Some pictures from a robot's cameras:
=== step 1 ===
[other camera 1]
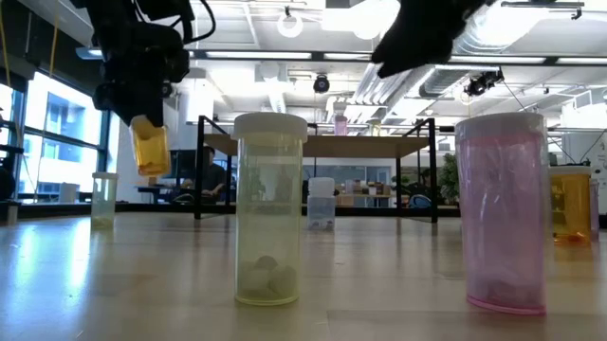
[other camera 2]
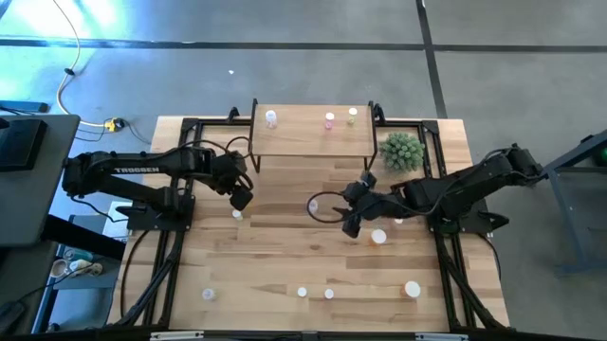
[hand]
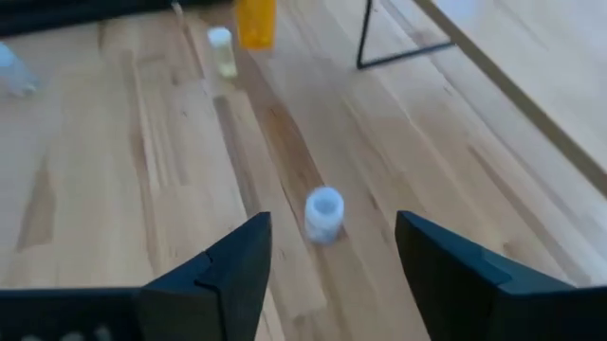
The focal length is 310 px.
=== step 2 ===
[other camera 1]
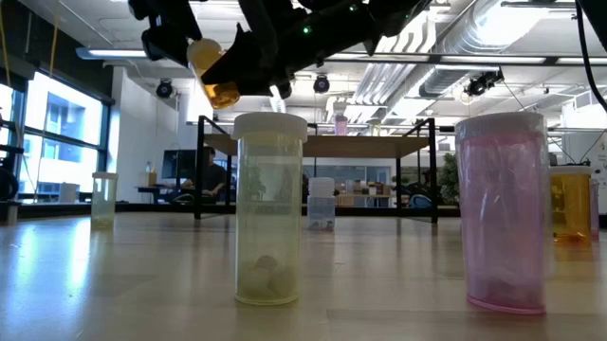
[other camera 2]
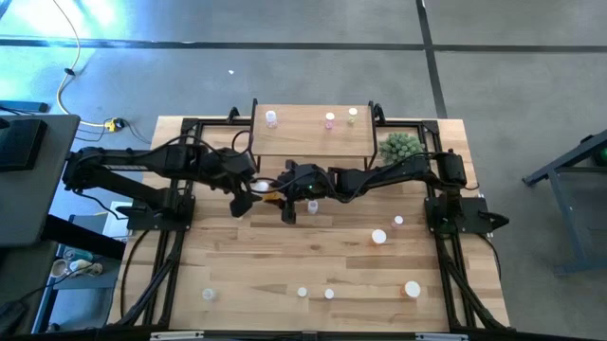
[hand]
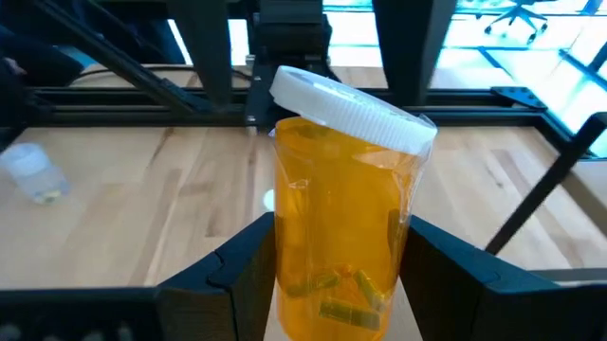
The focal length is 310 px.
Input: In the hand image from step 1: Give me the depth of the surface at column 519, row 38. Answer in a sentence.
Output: It's about 23.5 cm away.
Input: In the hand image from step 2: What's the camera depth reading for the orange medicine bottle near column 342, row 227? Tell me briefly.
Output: Looks like 8.1 cm.
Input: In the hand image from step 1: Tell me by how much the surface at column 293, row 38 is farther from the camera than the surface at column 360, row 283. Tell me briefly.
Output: Approximately 17.5 cm.
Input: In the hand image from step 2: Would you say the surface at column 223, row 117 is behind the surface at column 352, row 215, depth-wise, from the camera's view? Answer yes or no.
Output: Yes
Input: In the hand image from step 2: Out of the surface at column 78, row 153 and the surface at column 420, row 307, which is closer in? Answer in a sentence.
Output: The closer one is the surface at column 420, row 307.
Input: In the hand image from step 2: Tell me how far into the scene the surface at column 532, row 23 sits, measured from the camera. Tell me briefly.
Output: Depth: 311.0 cm.
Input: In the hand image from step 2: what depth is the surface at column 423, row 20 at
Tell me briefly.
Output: Roughly 8.7 cm.
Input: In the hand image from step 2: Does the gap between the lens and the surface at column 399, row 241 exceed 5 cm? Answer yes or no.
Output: Yes
